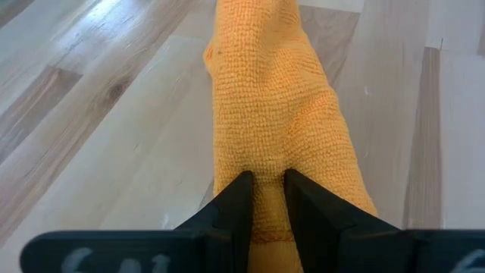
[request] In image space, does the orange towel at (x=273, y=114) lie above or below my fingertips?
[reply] above
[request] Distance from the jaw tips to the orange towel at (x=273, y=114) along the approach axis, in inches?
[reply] 0.3
